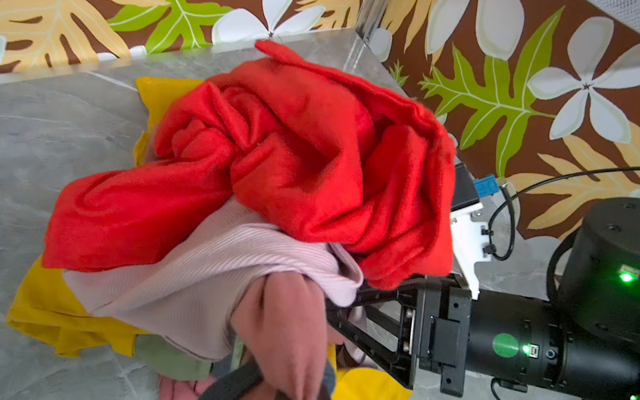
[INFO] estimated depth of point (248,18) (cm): 58.6
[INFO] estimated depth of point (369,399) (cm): 29.2
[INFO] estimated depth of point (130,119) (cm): 43.8
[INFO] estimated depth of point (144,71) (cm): 48.7
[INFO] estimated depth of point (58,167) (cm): 37.4
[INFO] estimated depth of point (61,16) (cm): 42.8
